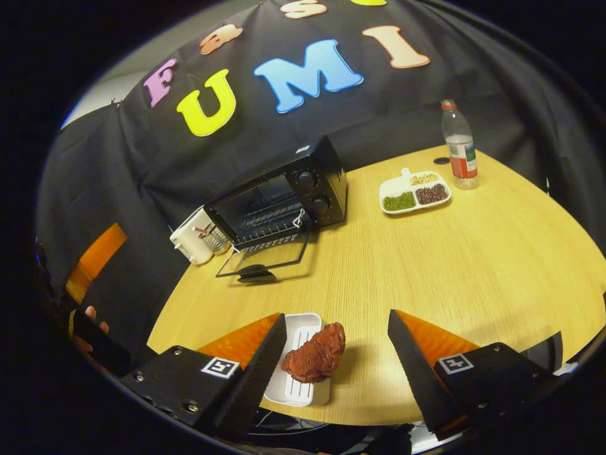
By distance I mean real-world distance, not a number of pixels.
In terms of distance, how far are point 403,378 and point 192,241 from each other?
0.715 m

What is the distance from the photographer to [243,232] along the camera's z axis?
1.820 feet

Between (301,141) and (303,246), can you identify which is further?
(301,141)

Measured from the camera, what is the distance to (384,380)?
143mm

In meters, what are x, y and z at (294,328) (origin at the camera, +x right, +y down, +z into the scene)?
(-0.017, 0.164, 0.261)

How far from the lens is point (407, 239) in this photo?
12.00 inches

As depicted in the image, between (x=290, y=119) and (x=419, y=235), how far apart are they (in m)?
0.621

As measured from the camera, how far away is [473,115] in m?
0.403

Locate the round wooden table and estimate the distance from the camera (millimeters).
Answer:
(483, 253), 195 millimeters

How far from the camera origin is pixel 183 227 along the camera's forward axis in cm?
64.6

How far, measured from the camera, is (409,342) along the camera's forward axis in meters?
0.088

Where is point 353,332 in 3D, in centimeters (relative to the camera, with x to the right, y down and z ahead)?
(5.9, 15.1, 21.8)

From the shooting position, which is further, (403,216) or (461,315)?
(403,216)

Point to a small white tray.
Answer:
[297, 388]

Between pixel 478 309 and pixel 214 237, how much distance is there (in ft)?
2.326

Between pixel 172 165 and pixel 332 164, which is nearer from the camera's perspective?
pixel 332 164

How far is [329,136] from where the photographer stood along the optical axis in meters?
0.643

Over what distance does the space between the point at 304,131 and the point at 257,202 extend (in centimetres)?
33.1

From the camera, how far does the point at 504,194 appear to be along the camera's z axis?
23.9 cm
